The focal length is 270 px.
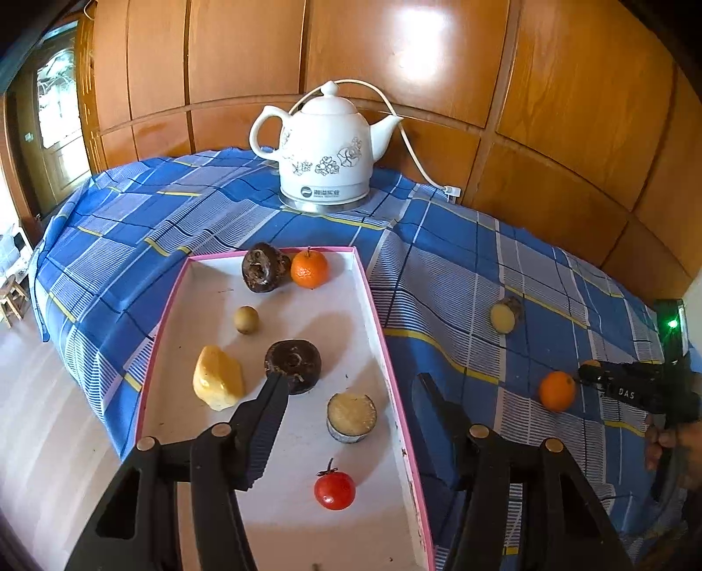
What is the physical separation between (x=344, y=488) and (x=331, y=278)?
8.09 inches

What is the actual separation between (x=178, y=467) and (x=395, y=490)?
149 millimetres

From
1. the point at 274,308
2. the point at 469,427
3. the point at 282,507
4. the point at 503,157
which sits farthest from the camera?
the point at 503,157

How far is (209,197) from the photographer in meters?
0.38

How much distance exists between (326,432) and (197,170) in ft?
2.11

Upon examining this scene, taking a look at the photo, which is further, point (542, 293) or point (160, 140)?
point (160, 140)

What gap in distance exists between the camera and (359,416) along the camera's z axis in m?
0.17

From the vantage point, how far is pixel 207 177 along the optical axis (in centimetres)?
48.0

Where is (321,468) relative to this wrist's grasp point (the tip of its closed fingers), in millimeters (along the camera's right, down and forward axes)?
(-19, 77, 31)

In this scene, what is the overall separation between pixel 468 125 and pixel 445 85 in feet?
0.29

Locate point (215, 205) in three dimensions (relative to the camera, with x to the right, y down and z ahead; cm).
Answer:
(-21.3, -16.1, 37.2)

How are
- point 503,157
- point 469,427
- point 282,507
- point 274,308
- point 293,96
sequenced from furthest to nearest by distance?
1. point 293,96
2. point 503,157
3. point 274,308
4. point 282,507
5. point 469,427

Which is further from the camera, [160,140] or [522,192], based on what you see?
[160,140]

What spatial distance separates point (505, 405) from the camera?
0.21 meters

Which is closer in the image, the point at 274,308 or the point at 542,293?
the point at 274,308

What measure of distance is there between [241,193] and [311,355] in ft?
1.14

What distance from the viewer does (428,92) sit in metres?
0.36

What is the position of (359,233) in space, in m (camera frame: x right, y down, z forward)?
(0.013, -0.096, 0.347)

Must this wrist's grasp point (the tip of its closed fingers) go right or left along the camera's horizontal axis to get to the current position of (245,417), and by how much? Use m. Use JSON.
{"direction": "left", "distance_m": 0.035}

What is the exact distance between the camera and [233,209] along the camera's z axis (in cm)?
36.8

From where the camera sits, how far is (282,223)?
35.4cm

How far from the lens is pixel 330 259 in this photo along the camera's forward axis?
284 mm

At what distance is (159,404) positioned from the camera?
0.17m

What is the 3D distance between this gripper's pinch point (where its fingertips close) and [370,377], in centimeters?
8.8

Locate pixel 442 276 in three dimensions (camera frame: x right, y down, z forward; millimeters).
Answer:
(113, -36, 311)

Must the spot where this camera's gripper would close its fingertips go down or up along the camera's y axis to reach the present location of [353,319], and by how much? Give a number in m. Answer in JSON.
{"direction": "up", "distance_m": 0.022}

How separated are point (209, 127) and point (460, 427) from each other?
2.707ft
